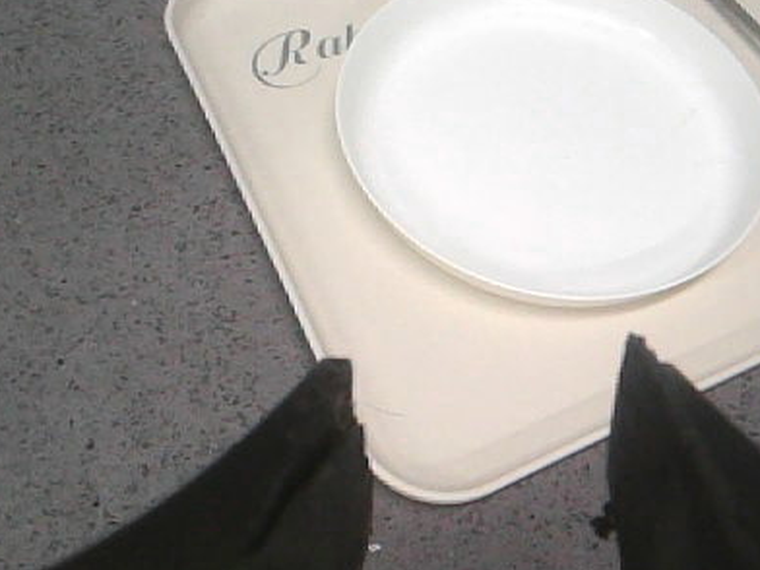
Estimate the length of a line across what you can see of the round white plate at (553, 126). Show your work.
Actual size: about 18.0 cm
Opposite edges: (356, 35), (746, 230)
Apparent size = sqrt((746 - 356)^2 + (230 - 35)^2) = 436 px
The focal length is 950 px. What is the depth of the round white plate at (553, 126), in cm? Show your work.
Distance = focal length * actual size / apparent size = 950 * 18.0 / 436 = 39.2 cm
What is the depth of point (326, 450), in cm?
9.9
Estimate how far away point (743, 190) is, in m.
0.392
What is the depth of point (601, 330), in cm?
35.5
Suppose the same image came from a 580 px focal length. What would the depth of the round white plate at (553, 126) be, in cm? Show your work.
Distance = focal length * actual size / apparent size = 580 * 18.0 / 436 = 23.9 cm
